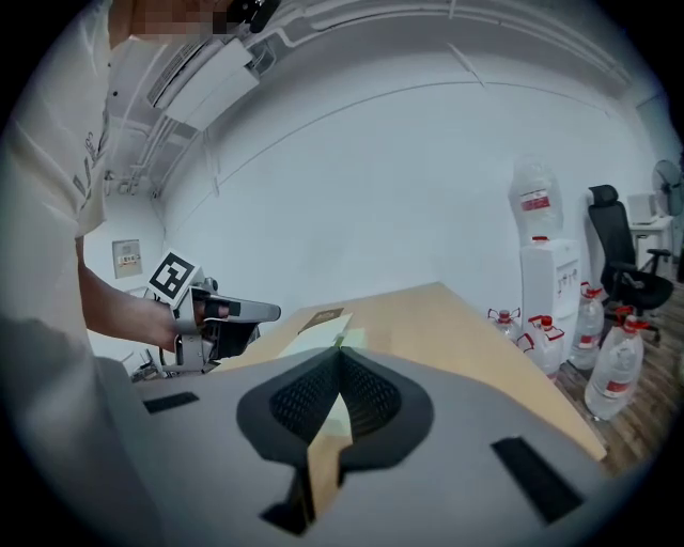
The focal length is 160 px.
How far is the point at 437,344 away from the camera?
1.252 ft

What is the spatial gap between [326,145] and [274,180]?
48.6cm

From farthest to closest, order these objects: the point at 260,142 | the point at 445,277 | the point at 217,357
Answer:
the point at 260,142 > the point at 445,277 > the point at 217,357

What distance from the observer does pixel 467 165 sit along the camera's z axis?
2.455ft

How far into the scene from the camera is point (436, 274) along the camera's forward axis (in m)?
0.907

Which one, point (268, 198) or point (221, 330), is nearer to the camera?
point (221, 330)

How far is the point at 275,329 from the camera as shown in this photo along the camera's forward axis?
2.801 feet

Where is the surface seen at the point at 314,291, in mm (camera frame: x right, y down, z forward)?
(-208, 152, 1158)

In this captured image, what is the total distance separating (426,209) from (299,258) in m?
0.907

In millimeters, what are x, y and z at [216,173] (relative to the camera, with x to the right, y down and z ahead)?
(-1369, -1045, 1321)

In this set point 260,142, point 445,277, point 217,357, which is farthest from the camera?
point 260,142

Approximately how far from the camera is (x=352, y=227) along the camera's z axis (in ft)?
3.333

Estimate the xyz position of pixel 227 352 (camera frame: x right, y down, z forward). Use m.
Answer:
(-0.173, 0.122, 0.195)

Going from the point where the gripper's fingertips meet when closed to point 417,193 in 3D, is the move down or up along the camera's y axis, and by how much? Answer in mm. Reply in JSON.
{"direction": "up", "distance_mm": 515}

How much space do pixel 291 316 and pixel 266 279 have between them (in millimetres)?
439

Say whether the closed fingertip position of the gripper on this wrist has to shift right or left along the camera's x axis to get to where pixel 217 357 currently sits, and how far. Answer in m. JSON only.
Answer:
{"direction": "left", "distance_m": 0.181}

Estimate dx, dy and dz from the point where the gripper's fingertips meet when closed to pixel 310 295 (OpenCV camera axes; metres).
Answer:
(-0.236, 0.133, 1.067)

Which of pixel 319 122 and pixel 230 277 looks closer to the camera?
pixel 319 122

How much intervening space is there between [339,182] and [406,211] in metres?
0.477

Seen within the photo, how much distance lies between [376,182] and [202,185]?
1.954 metres

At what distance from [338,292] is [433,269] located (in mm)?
634

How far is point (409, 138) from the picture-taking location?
82.3cm

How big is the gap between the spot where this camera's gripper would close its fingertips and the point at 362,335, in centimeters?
39.0

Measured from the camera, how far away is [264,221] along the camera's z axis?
120.4 cm

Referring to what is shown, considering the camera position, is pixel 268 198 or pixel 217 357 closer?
pixel 217 357

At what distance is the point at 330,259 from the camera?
3.569 feet

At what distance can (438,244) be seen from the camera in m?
0.881
